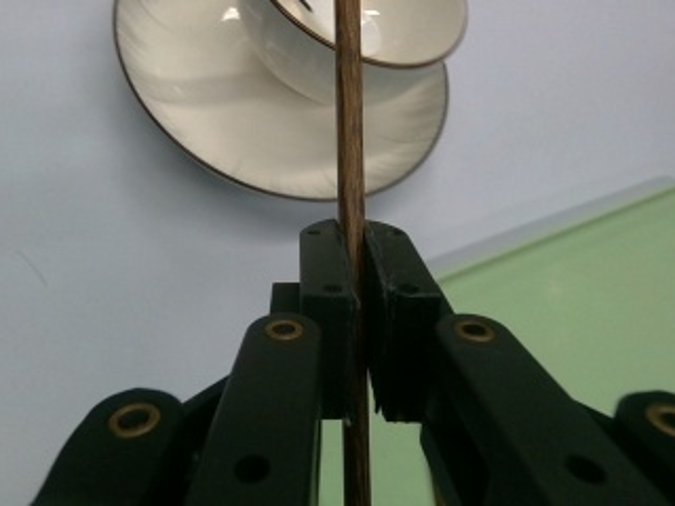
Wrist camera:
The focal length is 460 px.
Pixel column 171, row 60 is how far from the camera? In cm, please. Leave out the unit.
24
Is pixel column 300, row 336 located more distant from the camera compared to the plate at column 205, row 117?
No.
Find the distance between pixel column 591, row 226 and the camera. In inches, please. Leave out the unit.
13
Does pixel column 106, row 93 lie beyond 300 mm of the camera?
No.
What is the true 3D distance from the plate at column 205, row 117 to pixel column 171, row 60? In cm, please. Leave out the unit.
4
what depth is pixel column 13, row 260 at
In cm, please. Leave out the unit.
19
